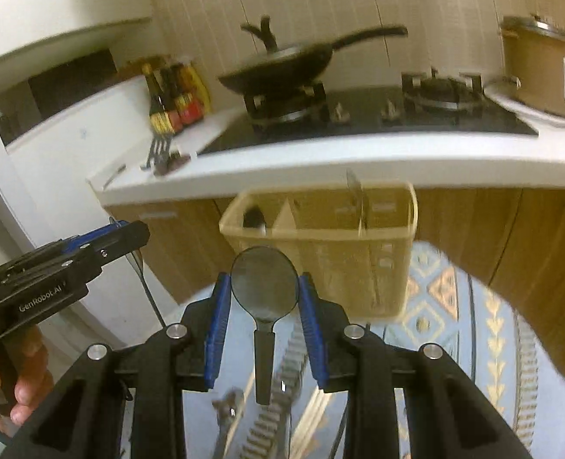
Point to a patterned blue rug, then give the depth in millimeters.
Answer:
(483,326), 230 millimeters

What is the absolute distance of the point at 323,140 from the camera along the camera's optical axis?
45.4 cm

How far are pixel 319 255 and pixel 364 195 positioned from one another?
0.080 meters

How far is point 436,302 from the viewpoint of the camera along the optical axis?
0.280m

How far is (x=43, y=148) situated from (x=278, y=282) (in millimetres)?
720

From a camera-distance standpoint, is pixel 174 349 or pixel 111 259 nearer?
pixel 174 349

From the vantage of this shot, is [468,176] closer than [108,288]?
Yes

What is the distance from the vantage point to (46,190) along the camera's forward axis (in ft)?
1.556

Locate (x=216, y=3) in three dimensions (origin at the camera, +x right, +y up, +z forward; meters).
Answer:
(-0.225, 0.822, 0.691)

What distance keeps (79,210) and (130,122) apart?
34.3 cm

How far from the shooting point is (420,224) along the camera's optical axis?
428 millimetres

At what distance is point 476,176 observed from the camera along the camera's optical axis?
1.058 ft

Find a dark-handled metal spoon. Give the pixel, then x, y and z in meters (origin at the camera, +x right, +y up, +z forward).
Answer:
[265,291], at (-0.008, -0.031, 0.131)

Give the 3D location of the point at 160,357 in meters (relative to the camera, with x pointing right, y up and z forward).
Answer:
(-0.035, -0.039, 0.066)

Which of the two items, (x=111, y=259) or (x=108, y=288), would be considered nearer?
(x=111, y=259)

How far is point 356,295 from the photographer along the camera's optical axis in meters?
0.266

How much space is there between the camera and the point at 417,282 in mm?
312

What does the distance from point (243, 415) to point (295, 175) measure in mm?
350

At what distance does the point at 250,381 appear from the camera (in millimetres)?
275
